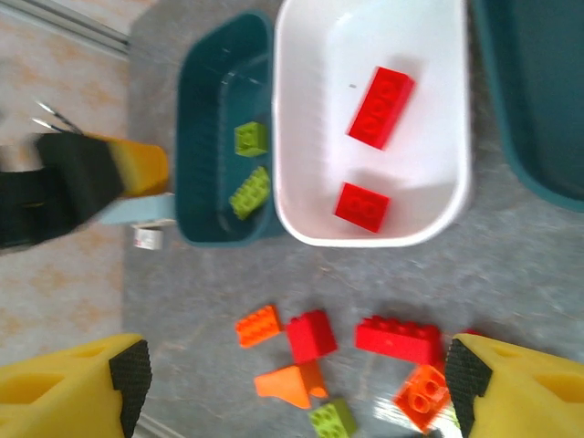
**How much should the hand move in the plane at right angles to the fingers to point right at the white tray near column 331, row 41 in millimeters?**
Right by 36 mm, then up by 74 mm

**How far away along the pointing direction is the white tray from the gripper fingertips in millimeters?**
332 mm

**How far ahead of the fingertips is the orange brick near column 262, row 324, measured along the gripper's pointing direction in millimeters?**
238 mm

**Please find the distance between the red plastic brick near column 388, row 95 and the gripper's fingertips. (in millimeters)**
259 mm

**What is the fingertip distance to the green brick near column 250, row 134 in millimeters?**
347 mm

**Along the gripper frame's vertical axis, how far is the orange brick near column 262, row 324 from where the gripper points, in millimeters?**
Down by 212 mm

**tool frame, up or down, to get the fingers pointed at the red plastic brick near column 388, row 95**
Up

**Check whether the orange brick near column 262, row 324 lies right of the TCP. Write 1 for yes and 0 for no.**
0

